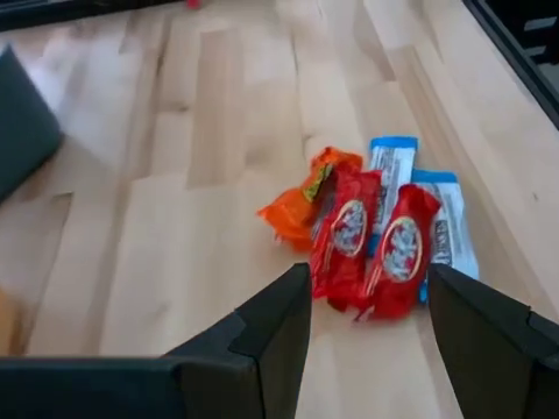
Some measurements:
**Question:** Give the depth of the red candy at (396, 277) relative to the camera. Use a full sentence.
**Answer:** The red candy at (396, 277) sits 19.6 cm from the camera.

**Question:** how far should the hand go to the side and up or down to be in front of the teal bin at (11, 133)
Use a full sentence.
**Answer:** The alignment correction needed for the teal bin in the end effector's frame is 24.5 cm left and 1.8 cm up.

**Question:** How far away is the orange packet from the hand's fingertips? Use a full sentence.
**Answer:** From the fingertips, the distance to the orange packet comes to 12.6 cm.

**Question:** What's the lateral misalignment of the red candy at (396, 277) relative to the jaws? Use a full sentence.
**Answer:** Seen from the wrist camera, the red candy at (396, 277) is offset from the fingertips by 2.1 cm right.

